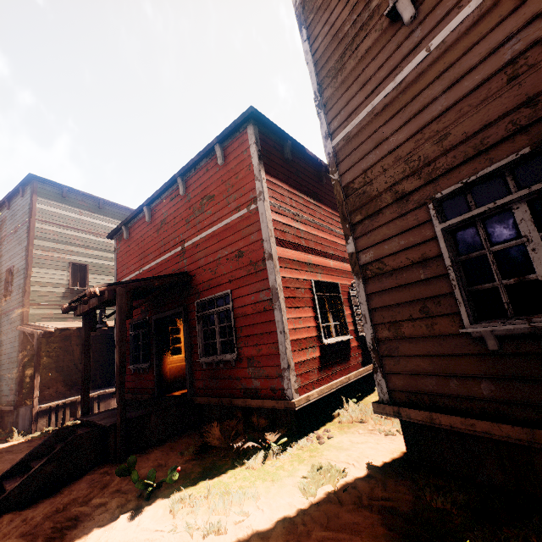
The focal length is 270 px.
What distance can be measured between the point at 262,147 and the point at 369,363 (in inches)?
252

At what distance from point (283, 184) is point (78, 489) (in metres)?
7.06

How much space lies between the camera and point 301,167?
25.2 ft

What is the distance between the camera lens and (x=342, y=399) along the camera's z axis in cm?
606

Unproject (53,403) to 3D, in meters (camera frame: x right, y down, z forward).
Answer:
(-8.01, 4.89, 9.99)

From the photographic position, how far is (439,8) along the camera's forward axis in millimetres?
3020

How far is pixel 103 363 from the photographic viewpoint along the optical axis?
13594 mm

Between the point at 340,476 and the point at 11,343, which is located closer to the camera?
the point at 340,476

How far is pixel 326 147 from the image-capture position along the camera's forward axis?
4594mm

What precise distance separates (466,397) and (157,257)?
840 centimetres

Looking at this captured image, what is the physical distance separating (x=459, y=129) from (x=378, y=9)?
7.62 ft

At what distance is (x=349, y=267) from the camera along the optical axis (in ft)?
27.4

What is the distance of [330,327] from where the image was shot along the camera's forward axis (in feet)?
22.0

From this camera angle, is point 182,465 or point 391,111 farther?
point 182,465

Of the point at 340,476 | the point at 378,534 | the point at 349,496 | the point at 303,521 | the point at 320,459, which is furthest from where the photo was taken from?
the point at 320,459

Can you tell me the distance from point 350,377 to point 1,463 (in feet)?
29.7

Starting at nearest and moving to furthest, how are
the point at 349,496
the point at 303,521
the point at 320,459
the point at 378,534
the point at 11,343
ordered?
the point at 378,534
the point at 303,521
the point at 349,496
the point at 320,459
the point at 11,343

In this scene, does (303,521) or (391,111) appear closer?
(303,521)

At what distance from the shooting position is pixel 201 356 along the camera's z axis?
6.74 metres

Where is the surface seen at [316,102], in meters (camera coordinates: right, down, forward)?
(0.81, -2.99, 4.82)

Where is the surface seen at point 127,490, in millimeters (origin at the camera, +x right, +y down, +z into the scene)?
(-2096, 3209, 3957)

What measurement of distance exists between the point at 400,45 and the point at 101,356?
1604 cm

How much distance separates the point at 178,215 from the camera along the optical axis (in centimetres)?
809
